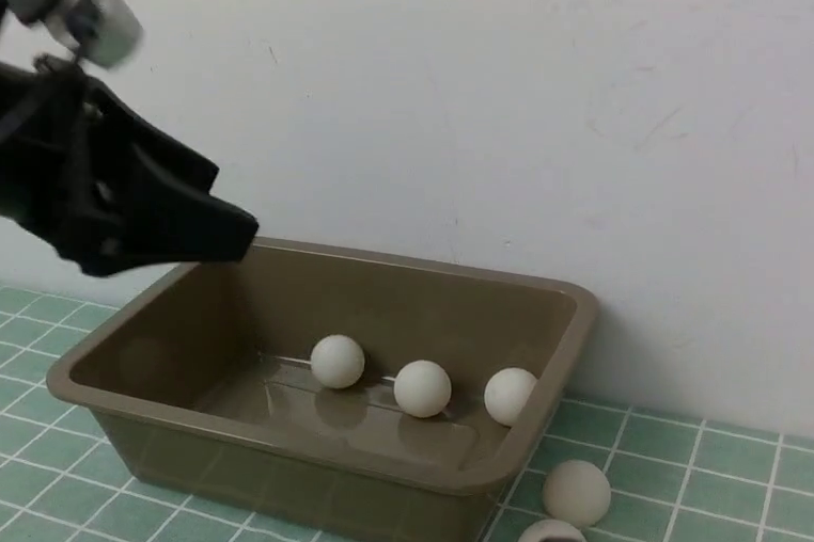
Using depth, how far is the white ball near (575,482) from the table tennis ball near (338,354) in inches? approx. 8.0 inches
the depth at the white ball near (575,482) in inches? approx. 22.6 inches
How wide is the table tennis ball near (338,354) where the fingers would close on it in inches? approx. 1.5 inches
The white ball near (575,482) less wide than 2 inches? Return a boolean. true
